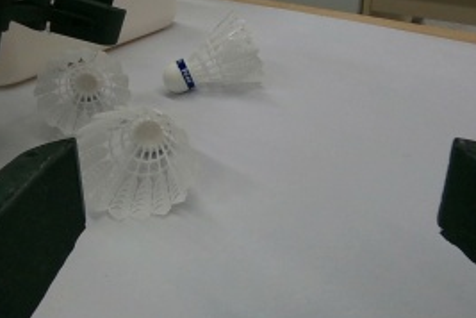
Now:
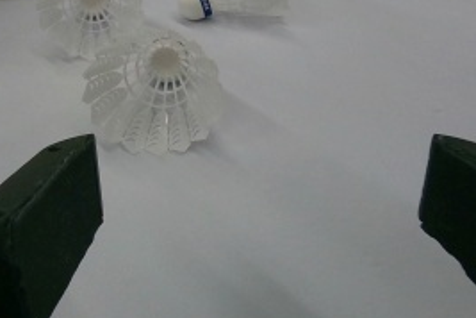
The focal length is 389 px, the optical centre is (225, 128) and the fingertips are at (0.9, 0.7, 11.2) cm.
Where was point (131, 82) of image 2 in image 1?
[117, 154]
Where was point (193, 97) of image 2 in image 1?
[173, 163]
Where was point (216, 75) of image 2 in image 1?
[188, 142]
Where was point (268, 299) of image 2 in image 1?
out of view
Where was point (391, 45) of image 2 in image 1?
[365, 98]
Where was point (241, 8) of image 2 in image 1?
[221, 78]
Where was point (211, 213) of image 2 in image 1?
[189, 271]
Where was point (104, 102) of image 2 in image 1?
[91, 175]
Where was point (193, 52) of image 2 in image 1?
[171, 123]
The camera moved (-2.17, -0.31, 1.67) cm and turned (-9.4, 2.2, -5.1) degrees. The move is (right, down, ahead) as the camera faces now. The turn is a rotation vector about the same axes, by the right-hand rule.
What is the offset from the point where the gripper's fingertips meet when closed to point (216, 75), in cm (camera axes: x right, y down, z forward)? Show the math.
In image 1: (188, 142)
Lens distortion: small
Without the rotation = (188, 142) rotated by (9.4, -2.2, 5.1) degrees = (174, 74)
Parallax in x = 174 − 216 = -42 px
Pixels from centre = 174 − 225 = -51 px
Depth = (focal length × move right − pixels from centre × move ahead) ÷ parallax = (389 × (-2.17) − (-51) × 1.67) ÷ (-42) = (-844.13 − (-85.17)) ÷ (-42) = -758.96 ÷ (-42) = 18.1 cm
Right of the camera = (x − centre x) × depth ÷ focal length = (216 − 225) × 18.1 ÷ 389 = -0.4 cm
Down from the camera = (y − centre y) × depth ÷ focal length = (75 − 128) × 18.1 ÷ 389 = -2.5 cm
From the fingertips = (right, down, depth) − fingertips = (-0.4, -2.5, 18.1) − (0.9, 0.7, 11.2) = (-1.3, -3.2, 6.9) cm
Between the fingers? no
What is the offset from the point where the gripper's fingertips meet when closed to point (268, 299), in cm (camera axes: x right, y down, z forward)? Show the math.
In image 1: out of view, so can't triangulate
Estimated depth ≈ 13.9 cm
Right of the camera = (x − centre x) × depth ÷ focal length = (268 − 225) × 13.9 ÷ 389 = 1.5 cm
Down from the camera = (y − centre y) × depth ÷ focal length = (299 − 128) × 13.9 ÷ 389 = 6.1 cm
From the fingertips = (right, down, depth) − fingertips = (1.5, 6.1, 13.9) − (0.9, 0.7, 11.2) = (0.6, 5.4, 2.7) cm
Between the fingers? no
